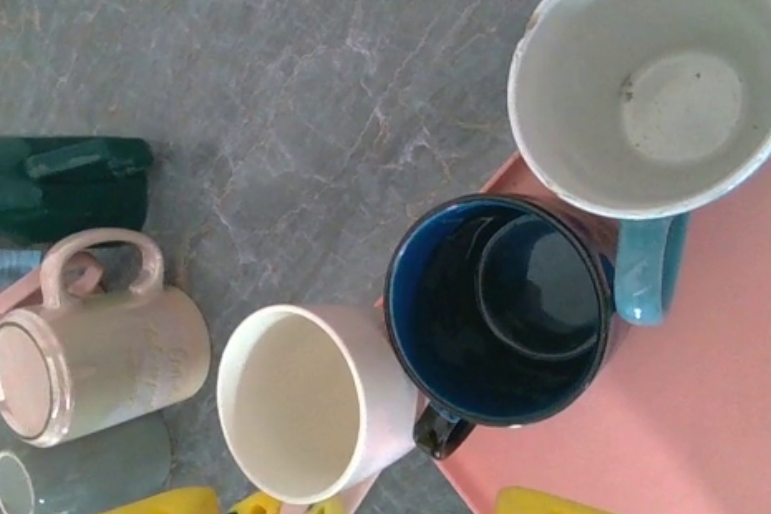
Which direction, as seen by the camera, would carry the blue mug at (501, 322) away from the dark green mug at (14, 189) rather than toward it: right or left?

right

From the camera, which is not to the left of the other, the dark green mug at (14, 189) or the blue mug at (501, 322)?

the blue mug

Would the pink tray at (725, 430) have to move rightward in the picture to reach its centre?

no

Pushing the pink tray at (725, 430) from its left side in the image, would it travel toward the middle or the edge of the photo?

the edge

